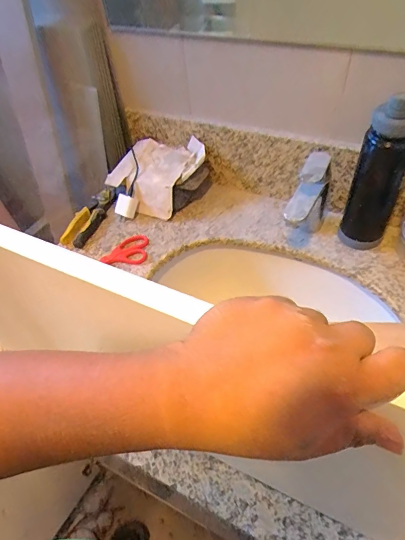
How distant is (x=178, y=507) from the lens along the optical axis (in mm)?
1141

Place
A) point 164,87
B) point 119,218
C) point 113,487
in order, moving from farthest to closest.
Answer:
point 113,487, point 164,87, point 119,218

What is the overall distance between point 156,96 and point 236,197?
0.45 m

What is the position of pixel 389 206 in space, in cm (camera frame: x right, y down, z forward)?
(31.5, -10.8, 61.7)

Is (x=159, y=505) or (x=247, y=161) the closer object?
(x=247, y=161)

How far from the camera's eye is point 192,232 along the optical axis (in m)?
0.77

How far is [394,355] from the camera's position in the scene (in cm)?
20.1

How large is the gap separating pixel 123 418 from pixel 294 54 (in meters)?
0.86

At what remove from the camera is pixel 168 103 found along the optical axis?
3.561 feet

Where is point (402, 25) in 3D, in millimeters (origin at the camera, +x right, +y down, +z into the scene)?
(564, -691, 1034)

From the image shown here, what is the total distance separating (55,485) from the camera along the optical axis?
1.07m

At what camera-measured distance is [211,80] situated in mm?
804

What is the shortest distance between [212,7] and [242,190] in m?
1.52

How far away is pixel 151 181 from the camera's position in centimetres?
77.2

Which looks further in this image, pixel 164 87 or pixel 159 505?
pixel 159 505

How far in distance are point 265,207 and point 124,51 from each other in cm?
51.3

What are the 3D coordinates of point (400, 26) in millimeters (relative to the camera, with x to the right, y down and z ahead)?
(559, -690, 1035)

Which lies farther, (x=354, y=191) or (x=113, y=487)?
(x=113, y=487)

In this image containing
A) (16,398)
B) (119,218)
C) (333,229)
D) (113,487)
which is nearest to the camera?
(16,398)

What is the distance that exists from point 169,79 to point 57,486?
3.978 ft

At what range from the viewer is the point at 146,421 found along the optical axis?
0.652 feet

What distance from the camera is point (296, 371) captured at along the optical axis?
0.629ft

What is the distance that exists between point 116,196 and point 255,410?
709 millimetres
